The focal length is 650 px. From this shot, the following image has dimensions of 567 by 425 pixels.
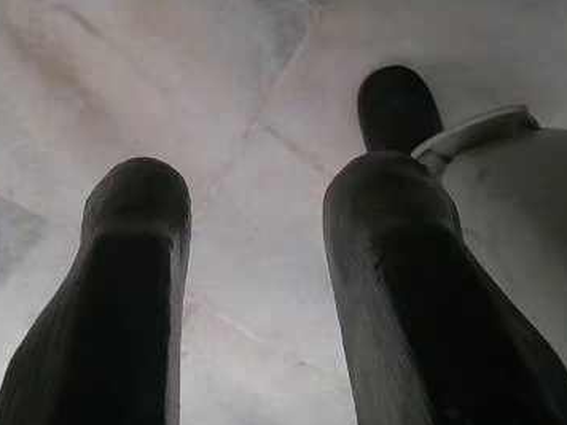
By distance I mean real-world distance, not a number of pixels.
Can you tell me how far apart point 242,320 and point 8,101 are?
319 mm

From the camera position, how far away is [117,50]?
596mm

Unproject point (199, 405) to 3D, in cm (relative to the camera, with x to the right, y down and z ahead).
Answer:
(-8.8, 19.8, 68.1)

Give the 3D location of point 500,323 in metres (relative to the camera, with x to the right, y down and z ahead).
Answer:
(0.021, 0.011, 0.068)

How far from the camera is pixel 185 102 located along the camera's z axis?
1.984 feet

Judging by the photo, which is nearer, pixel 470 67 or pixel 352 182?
pixel 352 182

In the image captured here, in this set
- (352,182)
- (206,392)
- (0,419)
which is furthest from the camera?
(206,392)

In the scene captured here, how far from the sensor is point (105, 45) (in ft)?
1.95

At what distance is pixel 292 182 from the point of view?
61.9cm

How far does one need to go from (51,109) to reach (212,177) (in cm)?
17.2

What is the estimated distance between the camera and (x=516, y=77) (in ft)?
1.95

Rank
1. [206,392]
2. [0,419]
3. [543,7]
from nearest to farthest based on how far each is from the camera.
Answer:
[0,419] < [543,7] < [206,392]

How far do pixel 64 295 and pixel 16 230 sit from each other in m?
0.62

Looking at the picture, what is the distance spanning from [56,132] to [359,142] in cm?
29.2

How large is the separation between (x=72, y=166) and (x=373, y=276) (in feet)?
1.94

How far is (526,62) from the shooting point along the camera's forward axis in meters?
0.59

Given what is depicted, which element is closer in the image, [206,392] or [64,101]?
[64,101]

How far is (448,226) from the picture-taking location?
8.2cm

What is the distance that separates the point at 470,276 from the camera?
73mm

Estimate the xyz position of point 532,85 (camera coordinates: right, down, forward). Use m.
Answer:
(0.220, -0.114, 0.595)

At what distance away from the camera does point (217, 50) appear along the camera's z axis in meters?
0.59

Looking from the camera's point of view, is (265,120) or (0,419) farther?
(265,120)

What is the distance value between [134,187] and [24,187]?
592 millimetres
